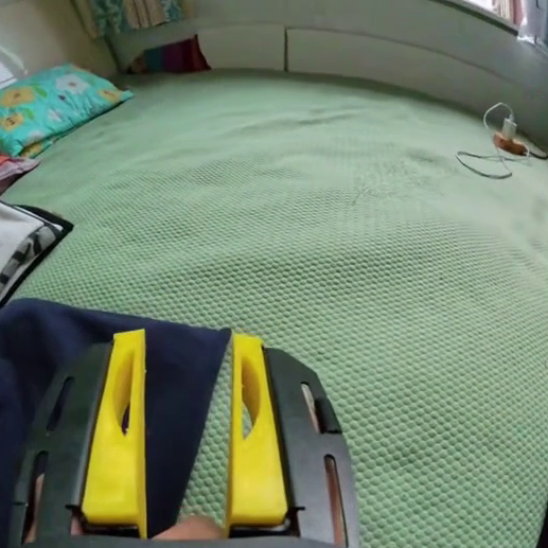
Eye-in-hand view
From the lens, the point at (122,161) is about 51 cm away.
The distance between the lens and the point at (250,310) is 27 cm.
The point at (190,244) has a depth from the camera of 33 cm.
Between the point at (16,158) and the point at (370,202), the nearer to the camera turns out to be the point at (370,202).
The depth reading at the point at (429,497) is 16 cm.
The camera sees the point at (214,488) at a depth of 16 cm.
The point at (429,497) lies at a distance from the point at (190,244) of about 33 cm.
